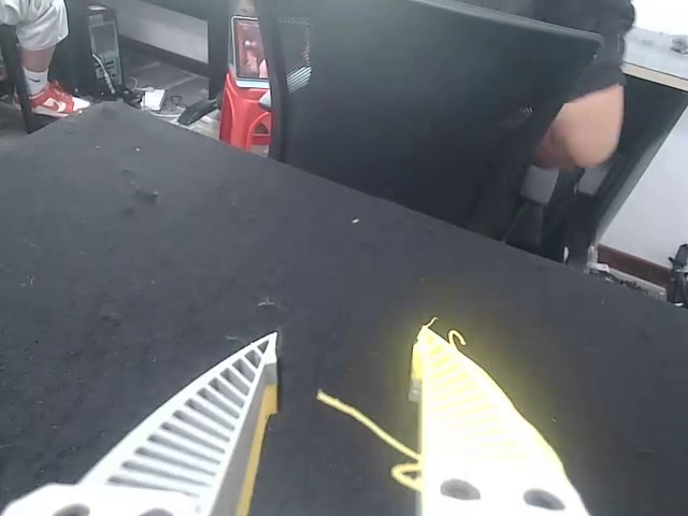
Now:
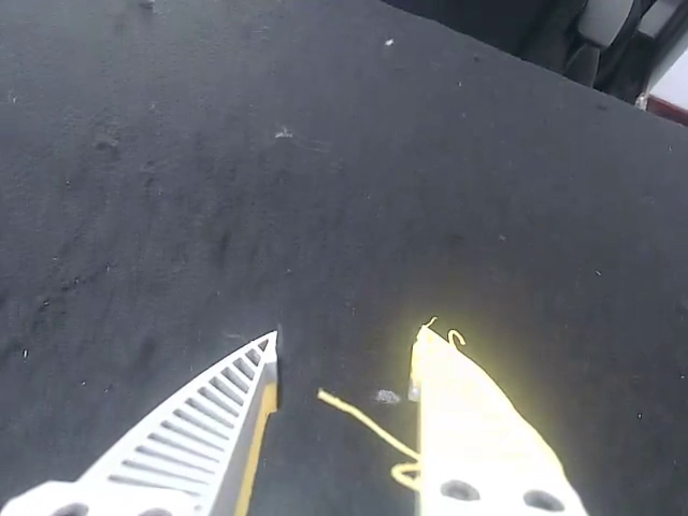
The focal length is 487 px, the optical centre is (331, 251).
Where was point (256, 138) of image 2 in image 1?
[241, 307]
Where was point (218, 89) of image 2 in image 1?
[209, 266]
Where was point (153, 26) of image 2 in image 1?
[155, 214]
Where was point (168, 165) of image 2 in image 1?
[162, 333]
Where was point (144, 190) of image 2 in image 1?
[139, 358]
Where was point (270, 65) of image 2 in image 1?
[254, 244]
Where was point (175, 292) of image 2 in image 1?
hidden
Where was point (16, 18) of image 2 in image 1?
[36, 209]
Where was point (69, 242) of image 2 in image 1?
[67, 408]
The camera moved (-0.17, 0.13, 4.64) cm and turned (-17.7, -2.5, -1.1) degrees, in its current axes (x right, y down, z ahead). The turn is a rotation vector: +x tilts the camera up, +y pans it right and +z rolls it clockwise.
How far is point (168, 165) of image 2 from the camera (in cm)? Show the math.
Same point in image 1: (162, 333)
Lens distortion: small
Corrected for the turn = (162, 333) rotated by (17.7, 2.5, 1.1) degrees = (186, 178)
Parallax in x = 186 − 168 = 18 px
Pixels from centre = 186 − 331 = -145 px
Depth = (focal length × move right − pixels from centre × move ahead) / parallax = (487 × (-0.17) − (-145) × 4.64) / 18 = (-82.79 − (-672.8)) / 18 = 590.01 / 18 = 32.8 cm
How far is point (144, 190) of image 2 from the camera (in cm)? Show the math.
Same point in image 1: (139, 358)
Lens distortion: small
Corrected for the turn = (139, 358) rotated by (17.7, 2.5, 1.1) degrees = (166, 202)
Parallax in x = 166 − 144 = 22 px
Pixels from centre = 166 − 331 = -165 px
Depth = (focal length × move right − pixels from centre × move ahead) / parallax = (487 × (-0.17) − (-165) × 4.64) / 22 = (-82.79 − (-765.6)) / 22 = 682.81 / 22 = 31.0 cm
